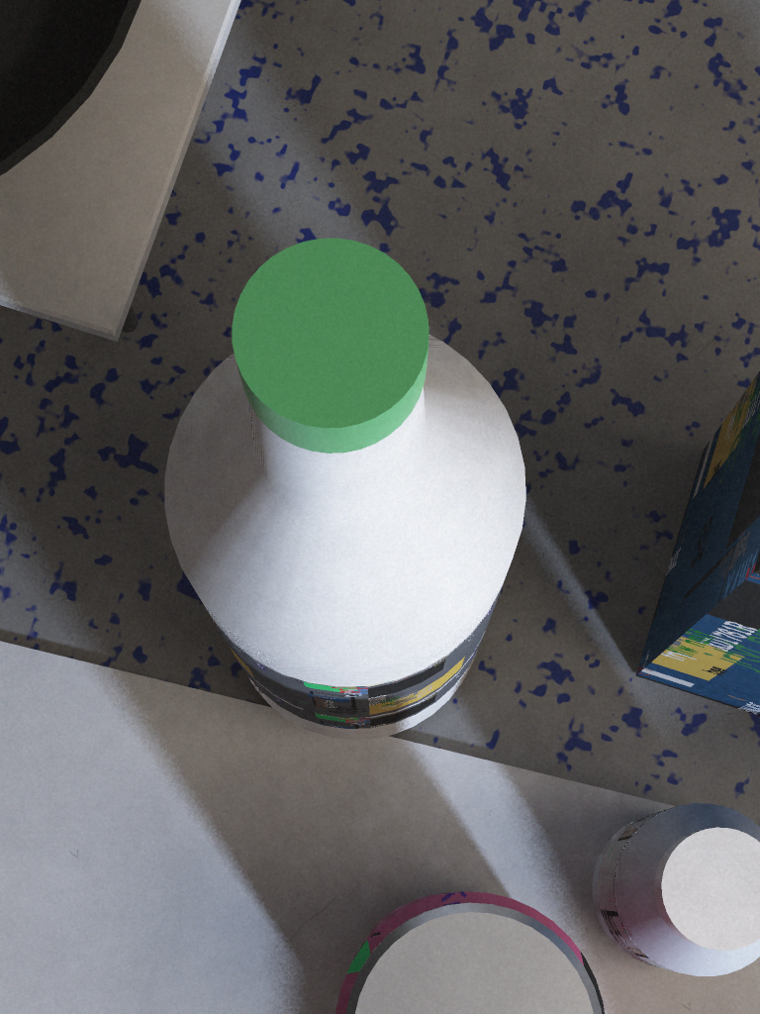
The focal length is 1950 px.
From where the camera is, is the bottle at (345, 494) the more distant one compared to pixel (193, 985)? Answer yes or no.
No.

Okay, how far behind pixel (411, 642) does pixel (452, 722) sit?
190 millimeters.

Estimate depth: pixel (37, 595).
595 millimeters.

